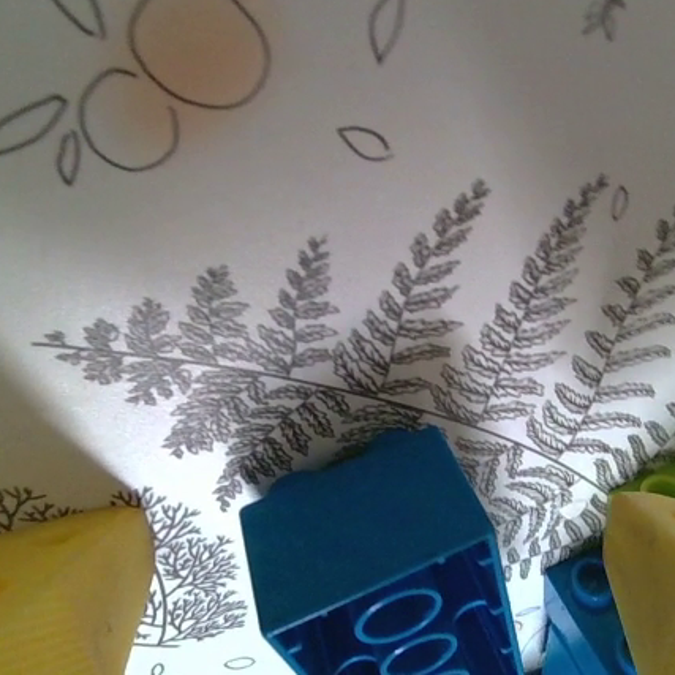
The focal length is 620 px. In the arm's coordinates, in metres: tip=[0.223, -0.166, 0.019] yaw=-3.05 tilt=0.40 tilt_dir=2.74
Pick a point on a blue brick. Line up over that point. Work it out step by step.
Blue brick: pixel (375, 598)
Spot straight below the gripper: (376, 521)
Error right in the image ~ -0.005 m
Error up in the image ~ 0.002 m
Image right, in the arm's axes = (cos(yaw), sin(yaw)) = (cos(-3.05), sin(-3.05)) = (-0.996, -0.091)
Image up, in the arm's axes = (-sin(yaw), cos(yaw)) = (0.091, -0.996)
Move = error right * image right + error up * image up = -0.005 * (-0.996, -0.091) + 0.002 * (0.091, -0.996) = (0.005, -0.002) m
New position = tip + move = (0.223, -0.166) + (0.005, -0.002) = (0.228, -0.168) m
Length of the move = sqrt(0.005**2 + (-0.002)**2) = 0.005 m
Lined up before moving (within 0.02 m)? 0.005 < 0.02, so yes
